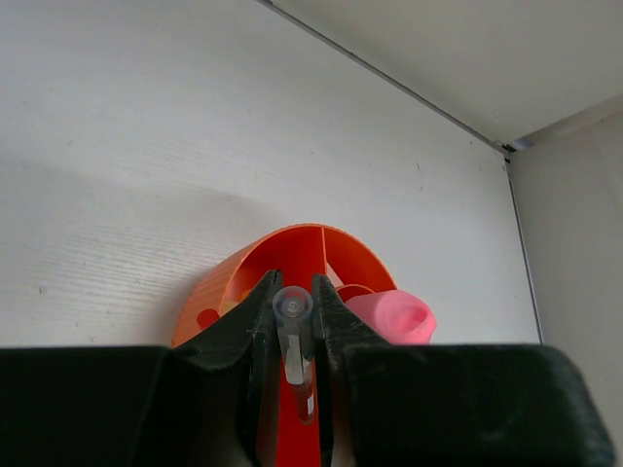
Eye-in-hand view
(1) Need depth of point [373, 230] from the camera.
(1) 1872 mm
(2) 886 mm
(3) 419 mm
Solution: (3) 419 mm
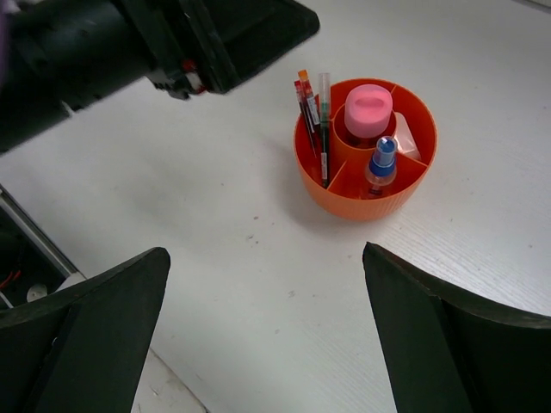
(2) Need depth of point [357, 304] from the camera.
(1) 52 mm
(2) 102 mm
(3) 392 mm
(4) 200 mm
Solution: (3) 392 mm
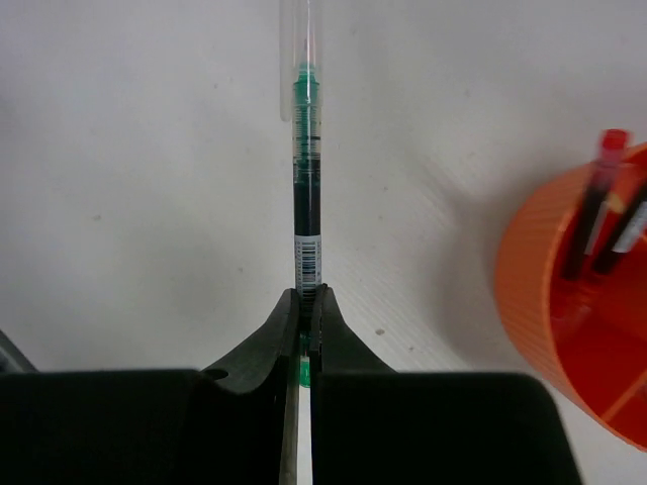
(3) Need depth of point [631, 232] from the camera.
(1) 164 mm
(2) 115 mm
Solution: (1) 164 mm
